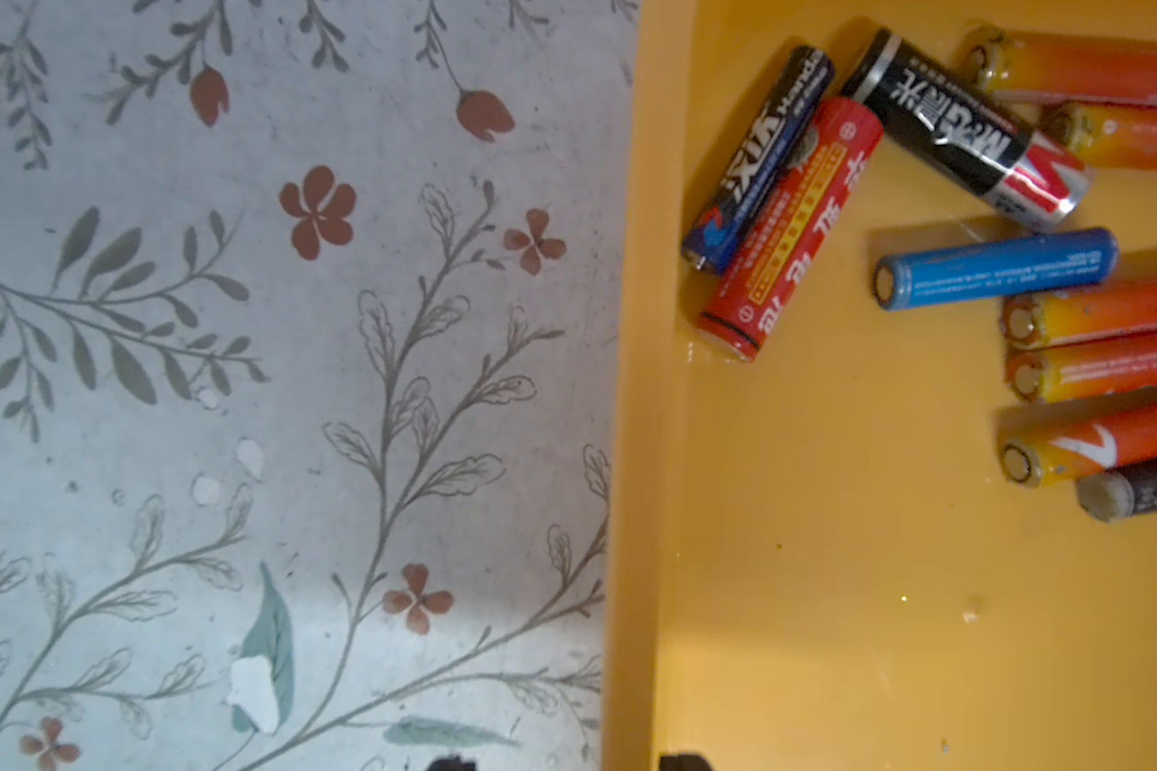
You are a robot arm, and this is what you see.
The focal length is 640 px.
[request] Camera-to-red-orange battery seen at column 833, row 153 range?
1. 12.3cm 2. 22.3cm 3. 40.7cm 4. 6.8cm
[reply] 1. 12.3cm
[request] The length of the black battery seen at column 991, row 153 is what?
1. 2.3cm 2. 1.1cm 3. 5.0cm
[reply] 3. 5.0cm
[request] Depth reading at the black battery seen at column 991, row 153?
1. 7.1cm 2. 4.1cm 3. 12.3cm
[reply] 3. 12.3cm
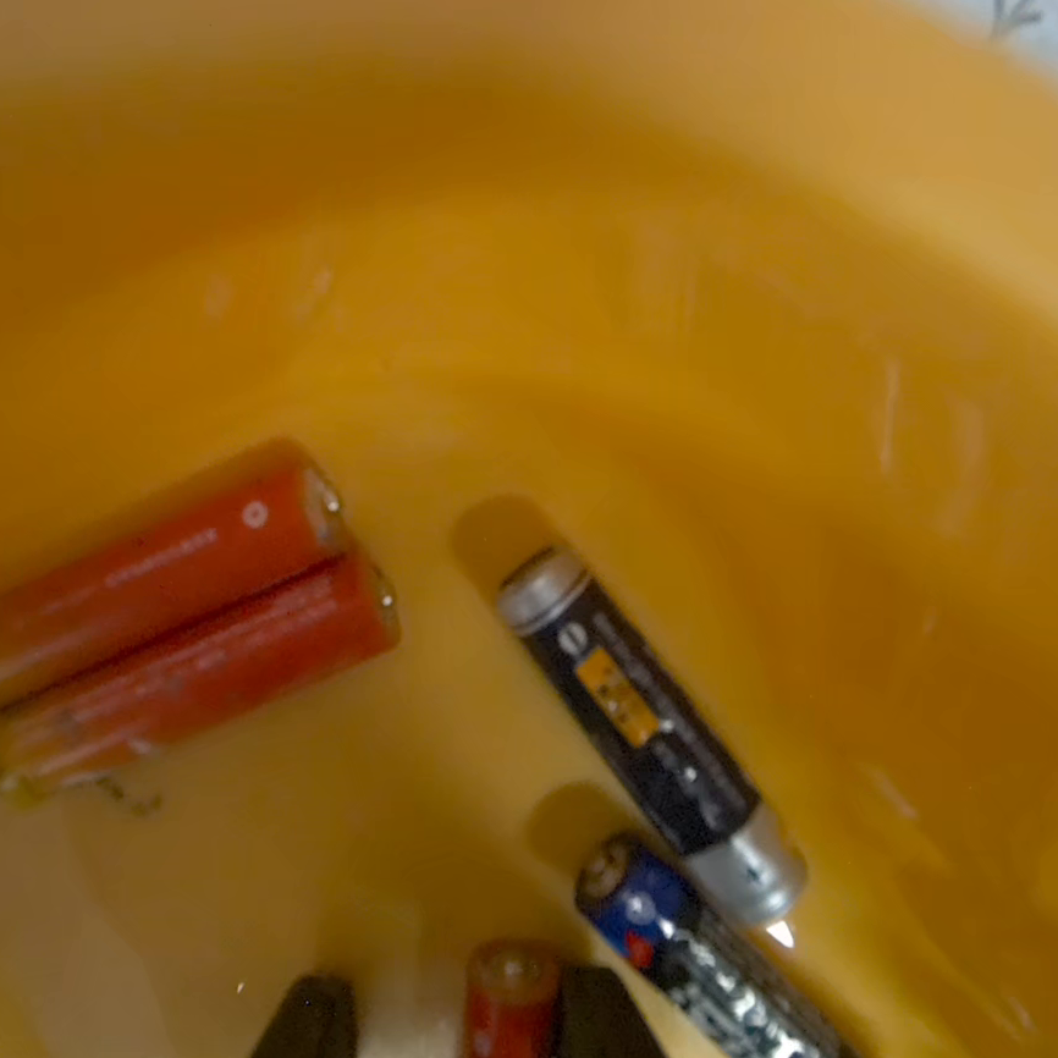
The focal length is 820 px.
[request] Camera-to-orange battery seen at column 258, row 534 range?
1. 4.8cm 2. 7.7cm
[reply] 2. 7.7cm
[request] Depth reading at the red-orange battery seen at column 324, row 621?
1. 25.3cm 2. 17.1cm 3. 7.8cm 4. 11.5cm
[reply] 3. 7.8cm
